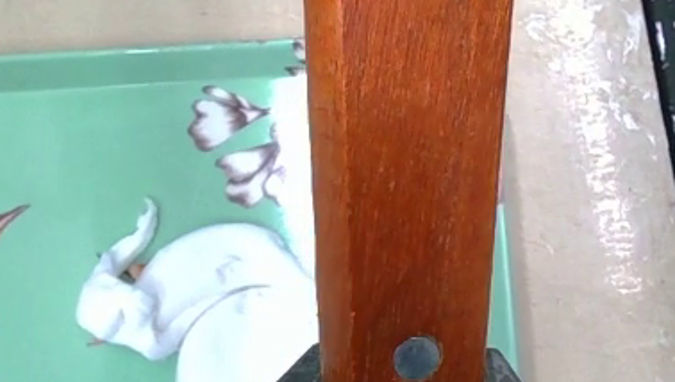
depth of the point at (227,375)
Give it in cm. Just the number.
Answer:
33.3
The point at (240,227) and the point at (465,200): which is further from the camera?
Answer:
point at (240,227)
How far is the point at (595,331) from me, looking through this camera? Give it in cm. Just the number.
Answer:
33.0
Less than 5 centimetres between the lens and the point at (390,286)?
Answer:
no
The point at (516,161) is less than 20 centimetres from camera, true?
Answer:
no
